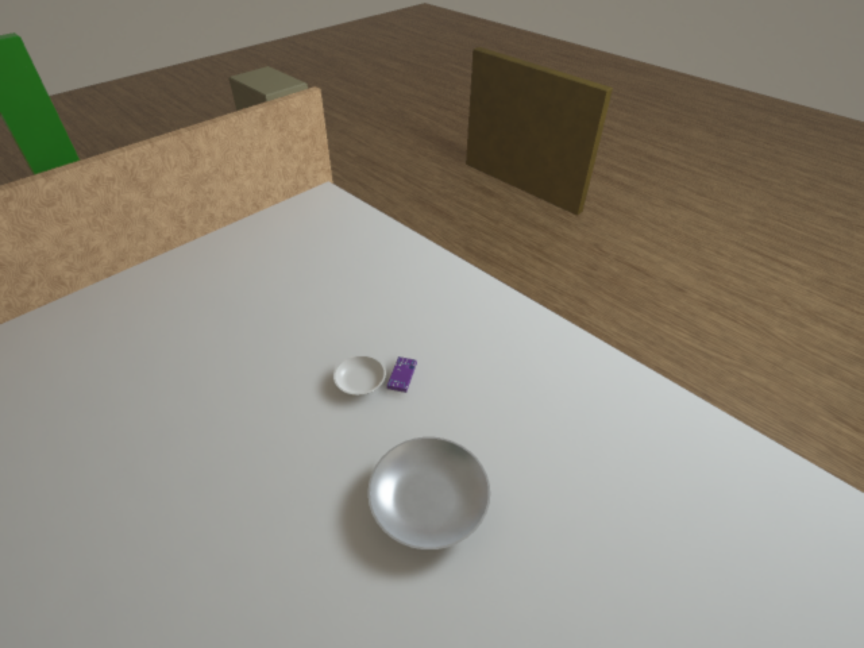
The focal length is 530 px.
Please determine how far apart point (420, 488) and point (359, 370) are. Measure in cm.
about 23.5 cm
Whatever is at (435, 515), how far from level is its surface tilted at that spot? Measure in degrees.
about 0 degrees
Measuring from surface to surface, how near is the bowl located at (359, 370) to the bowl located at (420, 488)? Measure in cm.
about 11.3 cm
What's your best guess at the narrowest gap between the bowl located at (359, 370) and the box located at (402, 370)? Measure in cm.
about 0.8 cm
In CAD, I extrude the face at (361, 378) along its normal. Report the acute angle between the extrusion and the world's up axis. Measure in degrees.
about 0 degrees
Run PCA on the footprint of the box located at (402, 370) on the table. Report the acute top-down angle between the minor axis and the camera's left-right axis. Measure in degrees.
about 13 degrees
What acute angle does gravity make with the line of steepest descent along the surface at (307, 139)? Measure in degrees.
about 0 degrees
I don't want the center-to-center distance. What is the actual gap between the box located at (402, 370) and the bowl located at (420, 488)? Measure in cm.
about 10.6 cm
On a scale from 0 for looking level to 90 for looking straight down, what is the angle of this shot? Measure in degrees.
about 44 degrees
